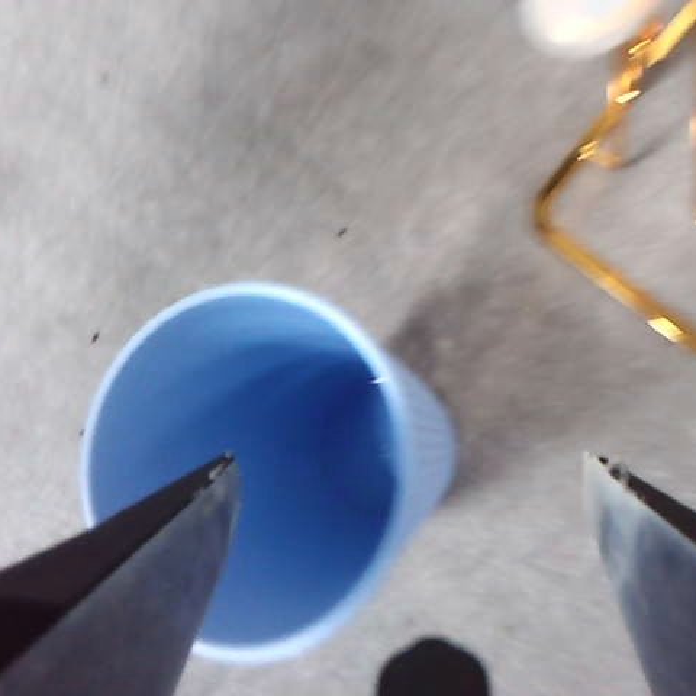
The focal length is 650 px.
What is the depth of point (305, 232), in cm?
26.7
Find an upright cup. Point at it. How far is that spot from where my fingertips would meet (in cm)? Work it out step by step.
Where the fingertips would meet: at (429, 502), depth ≈ 12.3 cm
Upright cup: at (261, 464), depth ≈ 21.4 cm
Ahead = object depth - fingertip depth = 21.4 - 12.3 = 9.1 cm
Right of the fingertips ≈ -5.4 cm
Down from the fingertips ≈ 0.9 cm
Distance = √(ahead² + right² + down²) = √(9.1² + (-5.4)² + 0.9²) = 10.6 cm
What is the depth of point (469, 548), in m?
0.24
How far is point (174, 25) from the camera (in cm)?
29.4
